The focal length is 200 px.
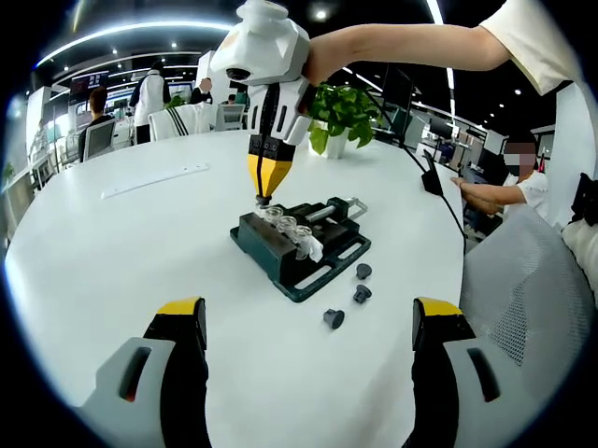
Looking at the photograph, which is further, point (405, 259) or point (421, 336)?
point (405, 259)

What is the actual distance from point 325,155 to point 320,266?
548mm

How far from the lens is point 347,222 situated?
28.3cm

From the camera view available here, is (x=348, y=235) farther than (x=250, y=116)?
Yes

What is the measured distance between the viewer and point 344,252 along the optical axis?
10.01 inches

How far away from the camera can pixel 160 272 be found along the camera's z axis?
0.561ft

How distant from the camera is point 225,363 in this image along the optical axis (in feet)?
0.37

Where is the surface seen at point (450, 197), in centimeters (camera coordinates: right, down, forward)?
(53.9, -7.3, 58.9)

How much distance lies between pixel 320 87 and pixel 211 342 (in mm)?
734

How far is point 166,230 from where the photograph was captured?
233mm

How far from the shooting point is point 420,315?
0.266ft

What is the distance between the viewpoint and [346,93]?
22.62 inches

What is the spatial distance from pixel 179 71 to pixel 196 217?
22.577 feet

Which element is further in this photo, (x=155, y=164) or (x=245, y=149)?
(x=245, y=149)

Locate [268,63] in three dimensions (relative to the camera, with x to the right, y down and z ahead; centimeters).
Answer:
(-3.0, -12.4, 12.1)

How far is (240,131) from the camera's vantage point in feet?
3.51

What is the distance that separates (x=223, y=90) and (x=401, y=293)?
15.876 ft

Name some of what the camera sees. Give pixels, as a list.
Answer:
- table [113, 243]
